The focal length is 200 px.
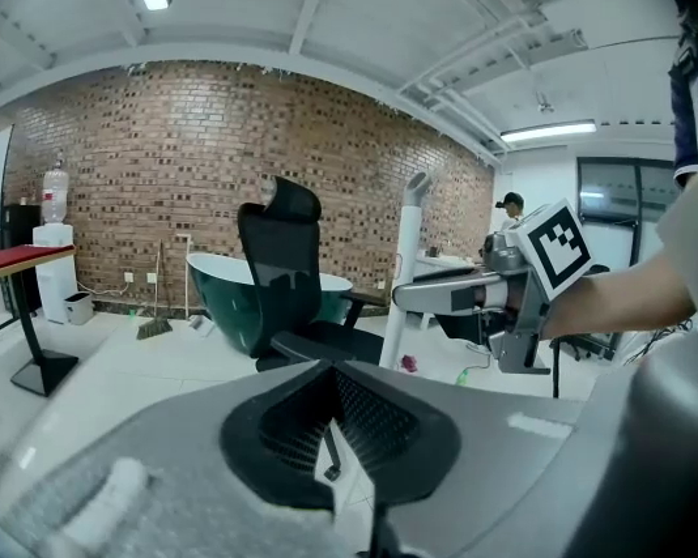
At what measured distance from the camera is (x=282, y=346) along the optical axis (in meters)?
0.491

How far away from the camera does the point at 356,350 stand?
0.846 metres

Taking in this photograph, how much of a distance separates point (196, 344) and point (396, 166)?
8.213 ft

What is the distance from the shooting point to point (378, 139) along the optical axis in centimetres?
176.1

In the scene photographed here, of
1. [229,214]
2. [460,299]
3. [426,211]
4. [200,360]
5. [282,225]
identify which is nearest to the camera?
[460,299]

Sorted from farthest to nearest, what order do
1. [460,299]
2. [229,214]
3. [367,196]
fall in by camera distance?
[367,196] > [229,214] > [460,299]

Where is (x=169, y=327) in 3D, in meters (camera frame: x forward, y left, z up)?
(1.247, 1.486, -0.438)

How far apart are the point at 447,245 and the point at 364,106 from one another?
6.487 feet

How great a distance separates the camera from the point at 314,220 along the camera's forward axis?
2.988ft

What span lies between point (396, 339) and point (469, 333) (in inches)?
3.30

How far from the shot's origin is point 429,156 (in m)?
2.073

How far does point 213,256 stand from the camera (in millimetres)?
1325

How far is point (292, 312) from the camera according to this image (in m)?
0.821

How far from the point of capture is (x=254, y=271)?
0.625 meters

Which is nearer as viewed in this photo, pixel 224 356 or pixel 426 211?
pixel 224 356

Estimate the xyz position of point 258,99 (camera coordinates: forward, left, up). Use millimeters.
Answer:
(1199, 747, 1548)

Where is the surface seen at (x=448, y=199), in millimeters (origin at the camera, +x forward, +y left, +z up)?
(2362, -1332, 1024)

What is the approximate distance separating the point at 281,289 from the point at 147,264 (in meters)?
1.532

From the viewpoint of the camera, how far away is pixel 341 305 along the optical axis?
1.498 m

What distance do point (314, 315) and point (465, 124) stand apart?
3.301m

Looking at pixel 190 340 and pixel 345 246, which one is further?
pixel 345 246

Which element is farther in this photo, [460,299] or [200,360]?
[200,360]

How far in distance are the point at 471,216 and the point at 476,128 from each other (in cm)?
136.9
